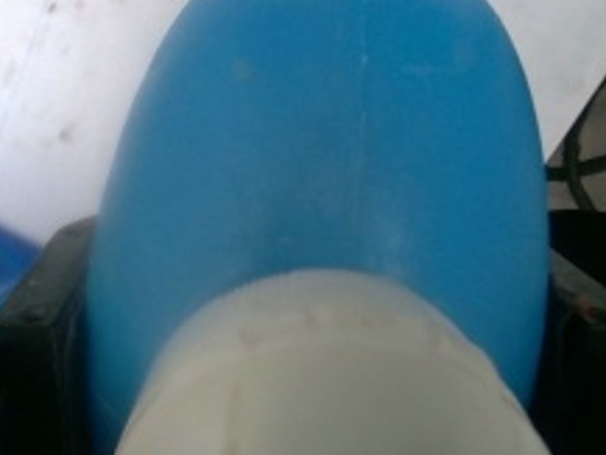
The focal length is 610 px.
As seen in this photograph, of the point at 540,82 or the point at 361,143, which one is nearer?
the point at 361,143

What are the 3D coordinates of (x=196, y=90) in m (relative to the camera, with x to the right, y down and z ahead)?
(-0.014, -0.018, 0.077)

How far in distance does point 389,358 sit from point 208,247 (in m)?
0.026

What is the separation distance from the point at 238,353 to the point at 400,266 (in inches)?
0.95

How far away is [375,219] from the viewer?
0.236 feet

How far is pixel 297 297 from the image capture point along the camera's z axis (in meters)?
0.062

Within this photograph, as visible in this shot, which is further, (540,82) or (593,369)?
(540,82)

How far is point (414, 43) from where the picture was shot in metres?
0.080

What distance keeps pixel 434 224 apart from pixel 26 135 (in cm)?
35.2

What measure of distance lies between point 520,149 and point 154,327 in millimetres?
52

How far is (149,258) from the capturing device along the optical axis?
0.073 meters

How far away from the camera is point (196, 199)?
2.85 inches

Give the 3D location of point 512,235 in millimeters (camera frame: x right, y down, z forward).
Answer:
(26, 1, 79)

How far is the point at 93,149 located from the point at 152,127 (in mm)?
310

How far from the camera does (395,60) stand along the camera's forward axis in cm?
7.9

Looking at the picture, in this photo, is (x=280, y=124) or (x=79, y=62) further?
(x=79, y=62)

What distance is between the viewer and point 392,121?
7.6cm

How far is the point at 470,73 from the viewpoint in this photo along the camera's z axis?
8.1 cm

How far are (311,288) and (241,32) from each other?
3.7 centimetres

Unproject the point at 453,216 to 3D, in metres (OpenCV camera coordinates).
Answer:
(0.018, -0.001, 0.075)

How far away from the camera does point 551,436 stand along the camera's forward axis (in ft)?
0.271
